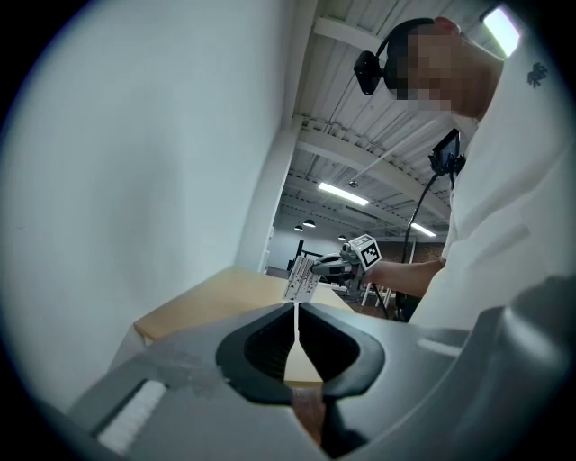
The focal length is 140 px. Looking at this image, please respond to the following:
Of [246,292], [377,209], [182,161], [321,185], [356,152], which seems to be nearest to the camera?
[182,161]

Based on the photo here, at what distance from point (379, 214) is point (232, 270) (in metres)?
4.155

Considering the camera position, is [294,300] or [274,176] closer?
[294,300]

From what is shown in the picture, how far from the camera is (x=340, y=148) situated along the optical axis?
1.920 meters

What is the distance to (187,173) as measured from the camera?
386 mm

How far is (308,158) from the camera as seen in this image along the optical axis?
8.721ft

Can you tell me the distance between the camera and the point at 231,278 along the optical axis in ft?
2.877

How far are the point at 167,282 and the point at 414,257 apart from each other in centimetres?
554.8

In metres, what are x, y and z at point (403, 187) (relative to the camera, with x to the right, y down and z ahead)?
(2.109, -0.849, 2.037)

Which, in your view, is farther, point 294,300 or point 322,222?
point 322,222

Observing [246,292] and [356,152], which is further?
[356,152]

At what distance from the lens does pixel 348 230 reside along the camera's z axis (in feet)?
14.260

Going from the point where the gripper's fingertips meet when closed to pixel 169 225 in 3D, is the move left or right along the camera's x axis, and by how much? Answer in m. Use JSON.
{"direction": "left", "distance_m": 0.411}

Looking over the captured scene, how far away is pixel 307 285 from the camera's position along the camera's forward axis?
0.375 meters

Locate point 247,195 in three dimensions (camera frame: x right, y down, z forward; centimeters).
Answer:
(-39.1, -33.8, 117.4)

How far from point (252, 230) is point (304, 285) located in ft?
3.919

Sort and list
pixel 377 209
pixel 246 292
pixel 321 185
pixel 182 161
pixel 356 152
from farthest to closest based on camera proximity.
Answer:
pixel 377 209 → pixel 321 185 → pixel 356 152 → pixel 246 292 → pixel 182 161

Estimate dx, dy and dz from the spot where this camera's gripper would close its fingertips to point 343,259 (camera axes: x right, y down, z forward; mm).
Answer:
(143, 22, 259)

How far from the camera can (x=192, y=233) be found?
1.674ft

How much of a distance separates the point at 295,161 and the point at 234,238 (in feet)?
8.191

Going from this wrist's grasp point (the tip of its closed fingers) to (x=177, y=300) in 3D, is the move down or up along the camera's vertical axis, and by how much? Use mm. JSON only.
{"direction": "down", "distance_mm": 219}

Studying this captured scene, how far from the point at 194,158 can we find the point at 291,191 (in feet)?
12.455

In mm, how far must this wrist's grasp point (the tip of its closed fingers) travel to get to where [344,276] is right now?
297

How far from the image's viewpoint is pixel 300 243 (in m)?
4.035

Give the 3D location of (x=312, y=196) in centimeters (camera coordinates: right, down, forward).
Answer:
(68.3, -111.4, 403.9)

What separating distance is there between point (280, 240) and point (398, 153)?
3.587 meters

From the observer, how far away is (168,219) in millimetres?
356
